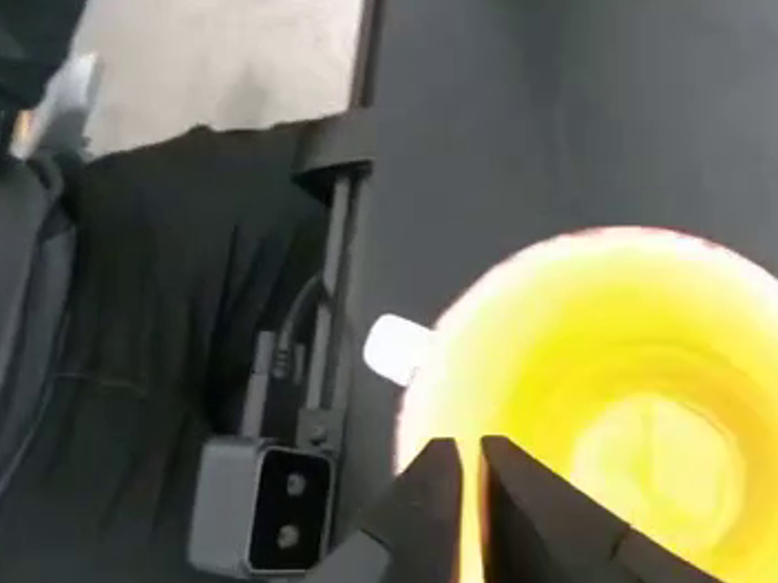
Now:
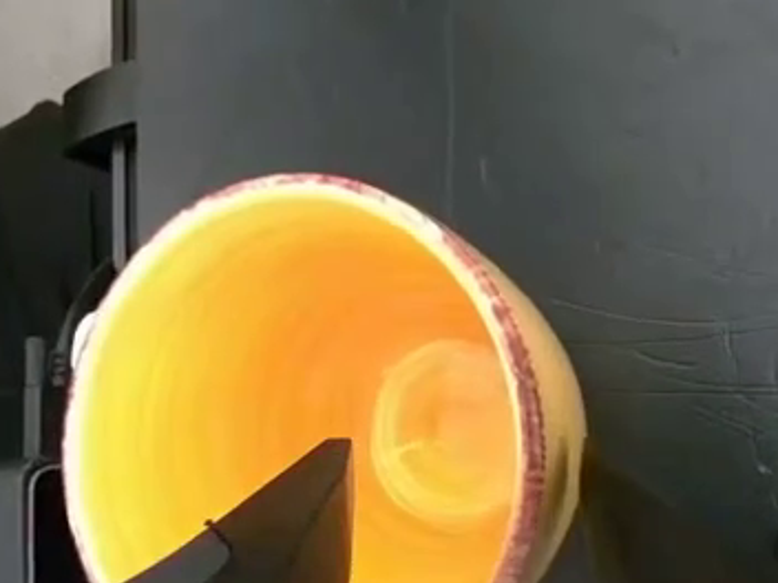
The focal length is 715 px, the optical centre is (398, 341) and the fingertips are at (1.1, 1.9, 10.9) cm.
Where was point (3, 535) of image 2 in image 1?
[230, 506]
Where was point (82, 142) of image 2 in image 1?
[310, 171]
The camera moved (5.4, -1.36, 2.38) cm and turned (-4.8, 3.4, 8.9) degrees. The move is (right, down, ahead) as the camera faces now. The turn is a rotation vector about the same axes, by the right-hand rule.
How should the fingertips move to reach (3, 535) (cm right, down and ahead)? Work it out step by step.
In image 1: (230, 506)
Lens distortion: small
Corrected for the turn = (230, 506) rotated by (4.8, -3.4, -8.9) degrees = (211, 473)
Parallax in x = 211 - 3 = 208 px
Pixels from centre = 211 - 398 = -187 px
Depth = (focal length · move right - pixels from centre · move ahead) / parallax = (715 · 5.4 - (-187) · 2.38) / 208 = (3861 - (-445.06)) / 208 = 4306.06 / 208 = 20.7 cm
Right of the camera ≈ -11.6 cm
Down from the camera ≈ 5.7 cm
From the fingertips = (right, down, depth) - fingertips = (-11.6, 5.7, 20.7) - (1.1, 1.9, 10.9) = (-12.7, 3.8, 9.8) cm
Between the fingers? no
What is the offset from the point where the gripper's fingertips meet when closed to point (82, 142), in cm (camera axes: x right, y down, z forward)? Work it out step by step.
In image 1: (310, 171)
Lens distortion: small
Corrected for the turn = (310, 171) rotated by (4.8, -3.4, -8.9) degrees = (233, 124)
Parallax in x = 233 - 82 = 151 px
Pixels from centre = 233 - 398 = -165 px
Depth = (focal length · move right - pixels from centre · move ahead) / parallax = (715 · 5.4 - (-165) · 2.38) / 151 = (3861 - (-392.7)) / 151 = 4253.7 / 151 = 28.2 cm
Right of the camera = (x - centre x) · depth / focal length = (82 - 398) · 28.2 / 715 = -12.5 cm
Down from the camera = (y - centre y) · depth / focal length = (142 - 341) · 28.2 / 715 = -7.8 cm
From the fingertips = (right, down, depth) - fingertips = (-12.5, -7.8, 28.2) - (1.1, 1.9, 10.9) = (-13.6, -9.7, 17.3) cm
Between the fingers? no
